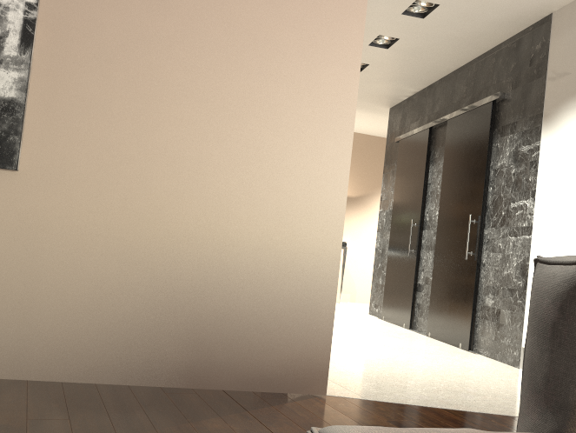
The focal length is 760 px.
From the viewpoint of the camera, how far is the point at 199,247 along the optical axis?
11.3ft

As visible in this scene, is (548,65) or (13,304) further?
(548,65)

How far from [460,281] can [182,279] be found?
335 cm

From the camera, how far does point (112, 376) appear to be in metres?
3.39

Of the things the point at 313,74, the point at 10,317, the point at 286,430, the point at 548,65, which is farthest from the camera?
the point at 548,65

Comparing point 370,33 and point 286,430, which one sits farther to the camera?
point 370,33

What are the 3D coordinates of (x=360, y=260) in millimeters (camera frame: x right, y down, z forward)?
(1066, 648, 11267)

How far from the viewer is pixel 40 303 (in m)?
3.36

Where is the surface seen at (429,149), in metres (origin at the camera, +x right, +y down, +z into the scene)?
(1.40, -0.66, 7.49)

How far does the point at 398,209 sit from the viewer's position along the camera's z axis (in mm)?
8225

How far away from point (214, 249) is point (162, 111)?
0.64 m

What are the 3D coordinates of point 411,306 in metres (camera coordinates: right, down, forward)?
(1.21, 0.88, 7.41)

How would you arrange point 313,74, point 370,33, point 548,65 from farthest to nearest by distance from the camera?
point 370,33 → point 548,65 → point 313,74

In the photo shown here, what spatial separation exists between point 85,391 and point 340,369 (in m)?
1.60

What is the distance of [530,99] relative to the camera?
212 inches

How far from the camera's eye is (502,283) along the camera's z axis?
5490mm

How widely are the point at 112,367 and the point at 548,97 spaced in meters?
3.39

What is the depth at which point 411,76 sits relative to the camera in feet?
24.8

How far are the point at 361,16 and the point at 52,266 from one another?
5.80 ft

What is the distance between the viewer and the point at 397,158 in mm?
8636

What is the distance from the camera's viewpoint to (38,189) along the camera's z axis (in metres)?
3.37

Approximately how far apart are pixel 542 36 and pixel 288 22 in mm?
2542

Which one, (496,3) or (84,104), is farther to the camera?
(496,3)
